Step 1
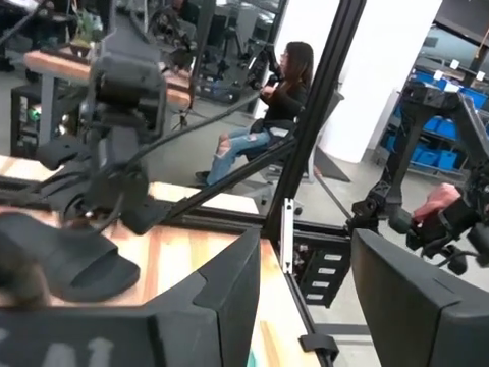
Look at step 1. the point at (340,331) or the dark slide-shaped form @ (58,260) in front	The dark slide-shaped form @ (58,260).
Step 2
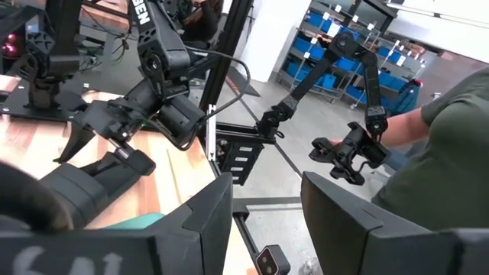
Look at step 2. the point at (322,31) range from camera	16.0 feet.
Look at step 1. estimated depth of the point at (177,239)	2.2 feet.
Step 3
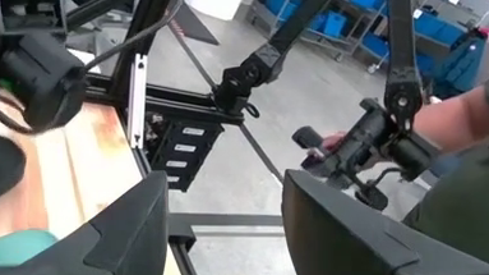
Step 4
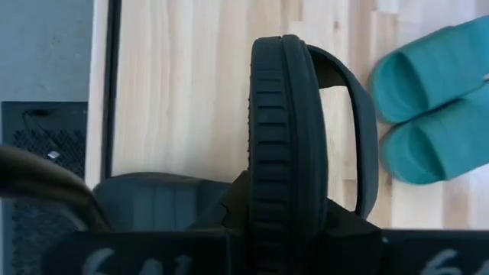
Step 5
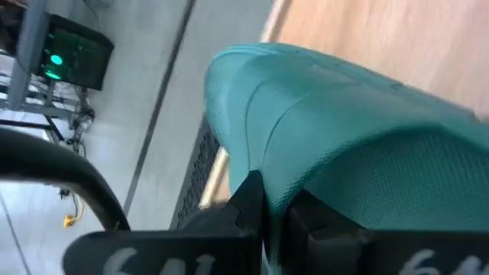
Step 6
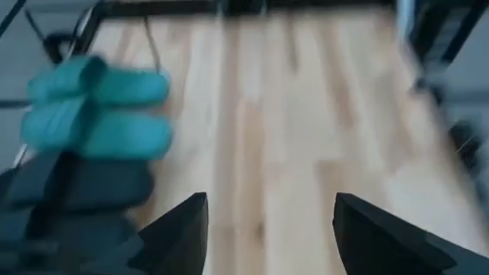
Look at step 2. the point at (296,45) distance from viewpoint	16.8 feet.
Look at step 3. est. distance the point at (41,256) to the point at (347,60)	21.3 feet.
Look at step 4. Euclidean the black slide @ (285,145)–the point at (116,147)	0.9 feet.
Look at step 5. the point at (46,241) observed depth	8.5 feet.
